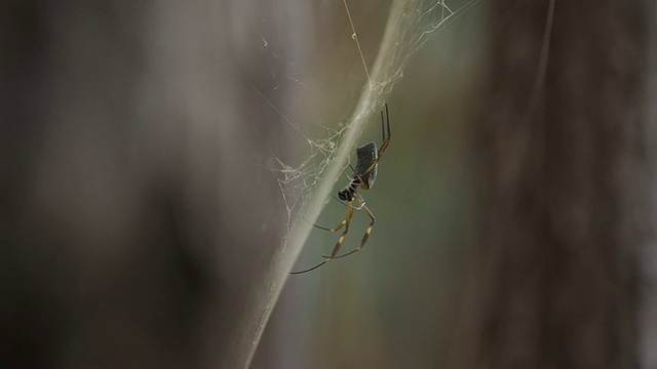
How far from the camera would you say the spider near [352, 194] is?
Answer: about 36.4 centimetres
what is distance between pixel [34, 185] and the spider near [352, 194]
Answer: about 14.0 centimetres
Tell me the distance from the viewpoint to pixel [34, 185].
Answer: about 26.0 centimetres
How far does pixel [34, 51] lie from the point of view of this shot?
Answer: about 25.8 centimetres
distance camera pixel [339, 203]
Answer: about 36.9 centimetres
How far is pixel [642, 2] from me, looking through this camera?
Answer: about 42.5 centimetres
